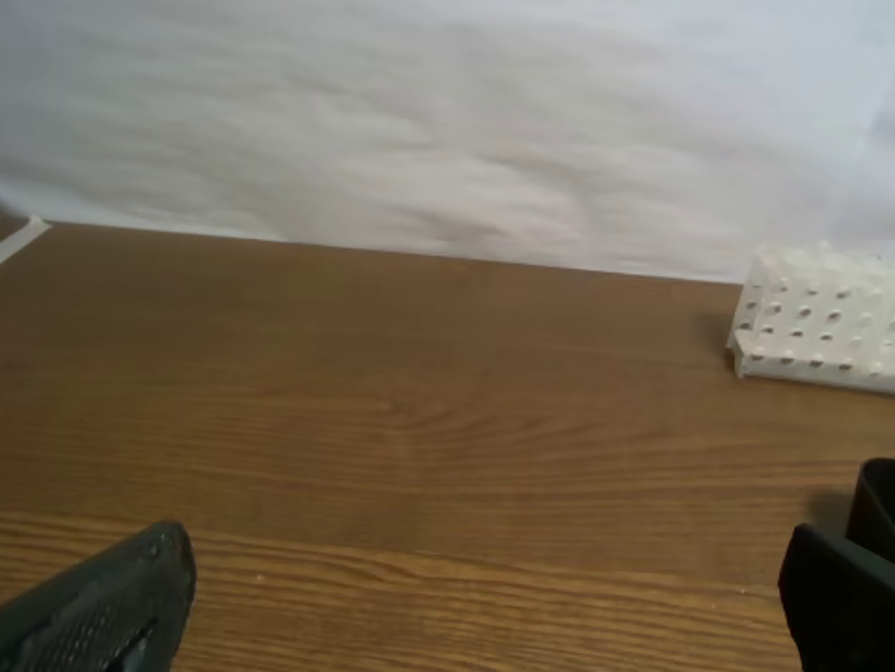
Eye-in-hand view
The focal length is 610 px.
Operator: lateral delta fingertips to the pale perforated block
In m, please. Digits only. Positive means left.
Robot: -0.252
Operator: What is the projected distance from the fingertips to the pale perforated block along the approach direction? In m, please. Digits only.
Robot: 0.348
